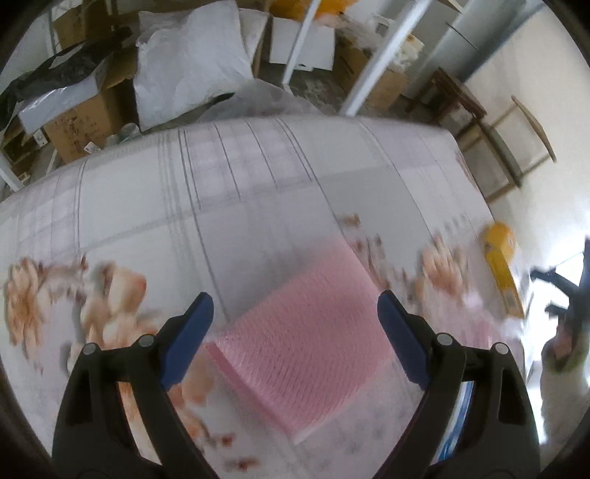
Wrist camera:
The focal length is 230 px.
I need to know which of the surface at (233,315) and the surface at (465,294) is farther from the camera.
Answer: Of the surface at (233,315) and the surface at (465,294), the one sitting further away is the surface at (465,294).
Please tell me the depth of the surface at (362,232) as seen from the camera. Report lengths in mm. Roughly is fine.
Answer: Looking through the camera, the surface at (362,232) is about 177 mm away.
please estimate depth for the surface at (146,191)
Report lengths in mm. Roughly is fine.
Answer: Relative to the camera, the surface at (146,191) sits at a depth of 141 mm.
Can you tell me whether the surface at (162,121) or the surface at (236,386) is closer to the camera?
Answer: Of the surface at (162,121) and the surface at (236,386), the lower depth value goes to the surface at (236,386).
How far from the camera would you say the surface at (195,110) is? Report lengths in mm. Roughly is fine.
Answer: In camera coordinates, the surface at (195,110) has a depth of 760 mm.
